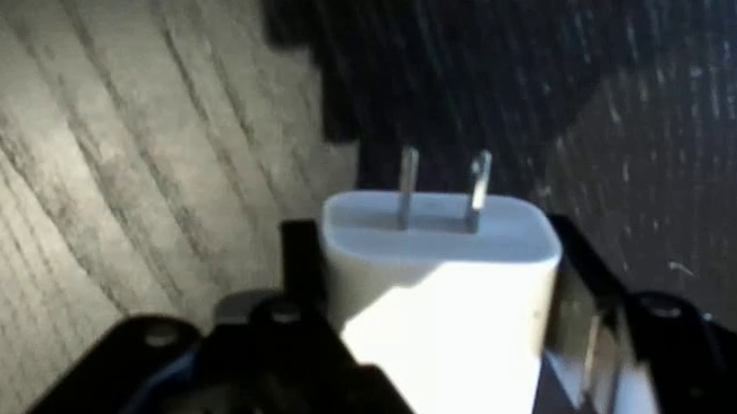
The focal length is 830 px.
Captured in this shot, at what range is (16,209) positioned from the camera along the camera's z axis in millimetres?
206

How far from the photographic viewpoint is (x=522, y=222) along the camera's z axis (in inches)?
6.27

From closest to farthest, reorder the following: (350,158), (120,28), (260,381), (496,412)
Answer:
(260,381)
(496,412)
(120,28)
(350,158)

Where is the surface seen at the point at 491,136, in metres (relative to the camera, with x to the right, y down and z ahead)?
(0.031, -0.018, 0.213)

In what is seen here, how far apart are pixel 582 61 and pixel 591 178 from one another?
0.032m

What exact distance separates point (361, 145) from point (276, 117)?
0.90 inches

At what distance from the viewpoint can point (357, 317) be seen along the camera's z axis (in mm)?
150

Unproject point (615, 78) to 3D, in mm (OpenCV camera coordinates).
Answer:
(60, -32, 210)

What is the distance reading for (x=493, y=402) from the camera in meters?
0.159

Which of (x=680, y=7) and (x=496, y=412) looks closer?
(x=496, y=412)

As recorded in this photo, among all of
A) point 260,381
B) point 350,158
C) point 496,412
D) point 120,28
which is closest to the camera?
point 260,381

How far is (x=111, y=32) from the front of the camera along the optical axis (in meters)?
0.189

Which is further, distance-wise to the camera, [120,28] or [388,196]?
[120,28]

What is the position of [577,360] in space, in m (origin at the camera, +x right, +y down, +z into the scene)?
(0.036, 0.027, 0.150)

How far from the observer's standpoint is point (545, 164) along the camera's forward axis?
0.219 meters

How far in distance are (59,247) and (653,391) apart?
0.158 meters

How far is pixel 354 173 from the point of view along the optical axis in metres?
0.214

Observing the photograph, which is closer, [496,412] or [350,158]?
[496,412]

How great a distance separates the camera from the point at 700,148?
0.728ft

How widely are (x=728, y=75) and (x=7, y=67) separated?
175mm

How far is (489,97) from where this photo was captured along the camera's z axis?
20.9 centimetres

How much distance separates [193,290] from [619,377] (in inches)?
4.89

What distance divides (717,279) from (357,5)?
0.128m
